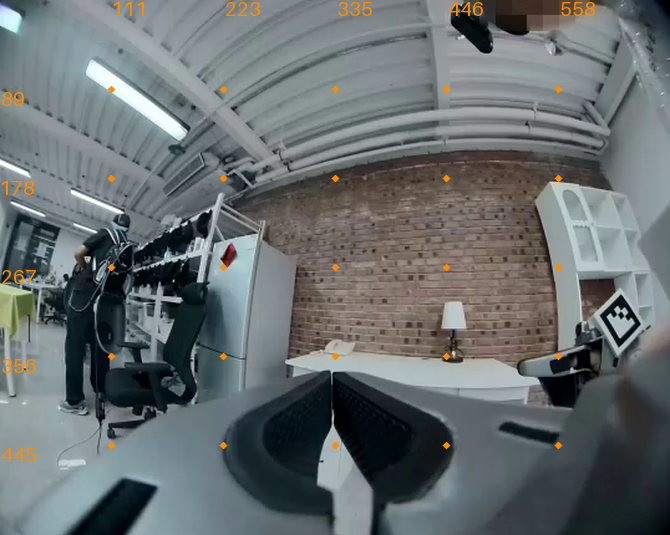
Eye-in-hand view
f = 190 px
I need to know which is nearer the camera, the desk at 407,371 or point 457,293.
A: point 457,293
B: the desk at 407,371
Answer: B
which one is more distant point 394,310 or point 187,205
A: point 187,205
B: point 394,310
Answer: A
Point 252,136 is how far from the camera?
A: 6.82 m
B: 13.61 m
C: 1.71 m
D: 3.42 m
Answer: C
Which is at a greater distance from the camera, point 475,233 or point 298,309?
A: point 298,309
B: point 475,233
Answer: A
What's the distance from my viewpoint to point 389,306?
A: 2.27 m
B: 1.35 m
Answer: B
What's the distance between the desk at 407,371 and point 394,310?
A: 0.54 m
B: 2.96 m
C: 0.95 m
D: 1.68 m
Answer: A
